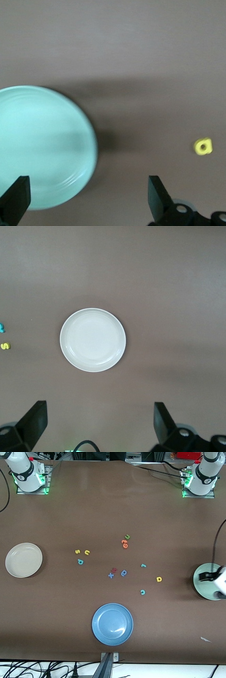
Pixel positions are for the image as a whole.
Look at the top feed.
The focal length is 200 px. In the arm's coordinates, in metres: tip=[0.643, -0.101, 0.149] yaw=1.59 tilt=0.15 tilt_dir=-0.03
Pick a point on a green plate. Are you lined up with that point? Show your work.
Green plate: at (28, 146)
Where the gripper would land: (96, 119)
Offset right in the picture ≈ -0.110 m
Offset up in the picture ≈ -0.041 m
Picture right, in the arm's axes = (cos(yaw), sin(yaw)) = (cos(1.59), sin(1.59)) = (-0.019, 1.000)
Picture up, in the arm's axes = (-sin(yaw), cos(yaw)) = (-1.000, -0.019)
Move = offset right × picture right + offset up × picture up = -0.110 × (-0.019, 1.000) + (-0.041) × (-1.000, -0.019) = (0.043, -0.109) m
Target = tip + move = (0.643, -0.101) + (0.043, -0.109) = (0.686, -0.210) m
Length of the move = √(0.043² + (-0.109)²) = 0.117 m
Lined up (within 0.02 m)? 0.117 ≥ 0.02, so no
